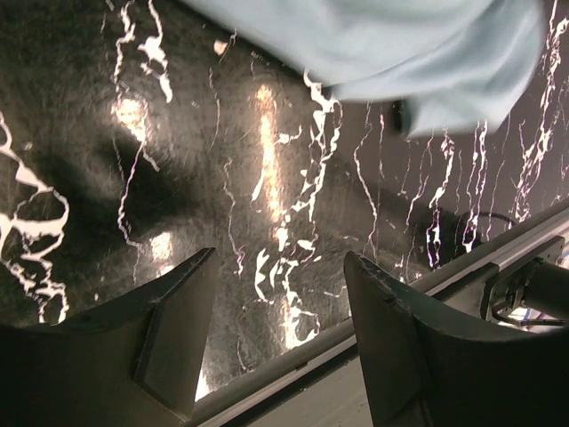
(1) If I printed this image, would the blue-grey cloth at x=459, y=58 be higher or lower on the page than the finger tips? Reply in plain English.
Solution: The blue-grey cloth at x=459, y=58 is higher in the image.
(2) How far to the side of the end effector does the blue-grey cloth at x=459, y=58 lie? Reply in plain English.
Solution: For the blue-grey cloth at x=459, y=58: 126 millimeters right.
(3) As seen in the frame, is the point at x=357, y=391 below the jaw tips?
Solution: Yes.
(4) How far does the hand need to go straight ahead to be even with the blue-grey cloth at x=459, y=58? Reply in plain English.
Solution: That'd be 167 millimeters.
